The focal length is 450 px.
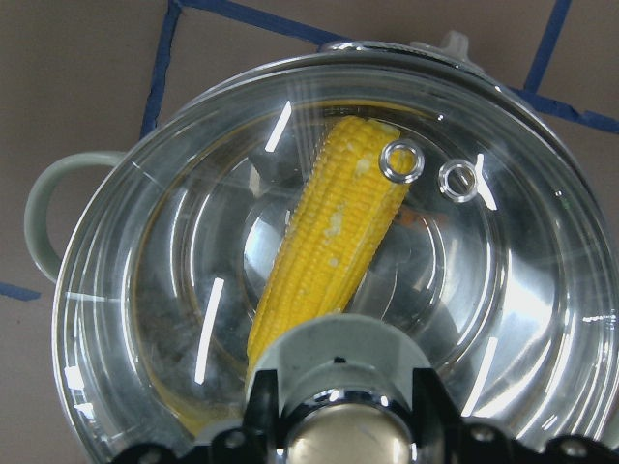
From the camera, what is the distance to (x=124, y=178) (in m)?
0.195

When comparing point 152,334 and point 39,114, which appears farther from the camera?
point 39,114

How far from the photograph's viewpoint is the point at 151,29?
0.298 meters

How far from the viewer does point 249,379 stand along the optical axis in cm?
26.8

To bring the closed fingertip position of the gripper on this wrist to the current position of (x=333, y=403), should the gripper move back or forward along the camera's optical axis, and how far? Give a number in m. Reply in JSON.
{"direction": "back", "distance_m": 0.029}

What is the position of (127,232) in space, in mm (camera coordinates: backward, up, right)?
(-209, 1, -85)

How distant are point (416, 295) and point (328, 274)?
0.288 ft

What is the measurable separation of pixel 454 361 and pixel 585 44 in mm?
225

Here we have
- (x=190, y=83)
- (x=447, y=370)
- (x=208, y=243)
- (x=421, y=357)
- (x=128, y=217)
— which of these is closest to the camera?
(x=421, y=357)

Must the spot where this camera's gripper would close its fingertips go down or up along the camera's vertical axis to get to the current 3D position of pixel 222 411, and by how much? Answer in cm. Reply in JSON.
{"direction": "down", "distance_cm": 4.4}

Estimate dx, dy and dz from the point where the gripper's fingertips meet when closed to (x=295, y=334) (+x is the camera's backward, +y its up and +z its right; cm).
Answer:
(0.0, 2.1, -1.8)

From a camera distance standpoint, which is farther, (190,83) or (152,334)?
(190,83)

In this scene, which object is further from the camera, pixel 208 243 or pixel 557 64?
pixel 557 64

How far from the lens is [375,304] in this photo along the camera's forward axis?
0.303 metres

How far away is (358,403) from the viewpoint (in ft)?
0.430

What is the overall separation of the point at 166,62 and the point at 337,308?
0.658ft

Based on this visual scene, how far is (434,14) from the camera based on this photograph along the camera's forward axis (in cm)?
29.1

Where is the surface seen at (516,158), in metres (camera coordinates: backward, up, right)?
(-0.203, 0.034, 0.093)

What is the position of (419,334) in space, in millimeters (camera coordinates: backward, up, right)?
(-298, -67, 72)

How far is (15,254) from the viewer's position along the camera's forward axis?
0.341 m

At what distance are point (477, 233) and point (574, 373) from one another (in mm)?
87

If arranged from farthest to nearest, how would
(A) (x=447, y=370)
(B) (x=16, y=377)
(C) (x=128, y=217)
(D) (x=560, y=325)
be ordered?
(B) (x=16, y=377)
(A) (x=447, y=370)
(D) (x=560, y=325)
(C) (x=128, y=217)

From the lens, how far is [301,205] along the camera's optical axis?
0.242m

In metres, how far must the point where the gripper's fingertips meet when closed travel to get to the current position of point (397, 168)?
0.112

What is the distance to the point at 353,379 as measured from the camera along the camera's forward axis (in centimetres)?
14.0

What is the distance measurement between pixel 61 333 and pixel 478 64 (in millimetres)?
290

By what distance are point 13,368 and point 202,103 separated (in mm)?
312
